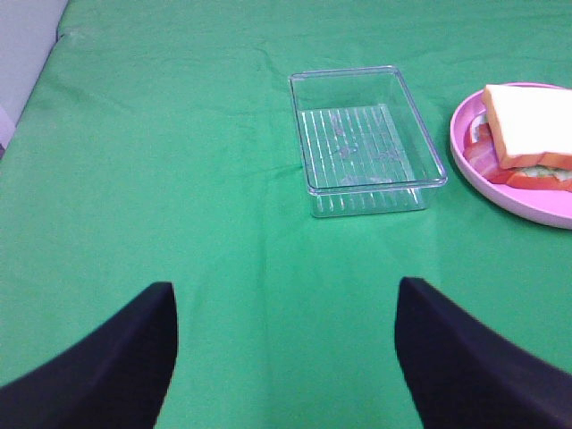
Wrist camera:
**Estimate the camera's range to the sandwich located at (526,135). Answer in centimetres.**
Depth: 45 centimetres.

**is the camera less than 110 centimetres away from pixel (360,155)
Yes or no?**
yes

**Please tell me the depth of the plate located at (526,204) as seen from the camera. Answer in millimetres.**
The depth is 420 millimetres.

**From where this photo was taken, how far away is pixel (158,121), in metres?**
Depth: 0.55 metres.

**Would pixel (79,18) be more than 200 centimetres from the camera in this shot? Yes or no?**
no

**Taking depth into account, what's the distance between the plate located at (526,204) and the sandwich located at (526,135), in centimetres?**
Approximately 7 centimetres.

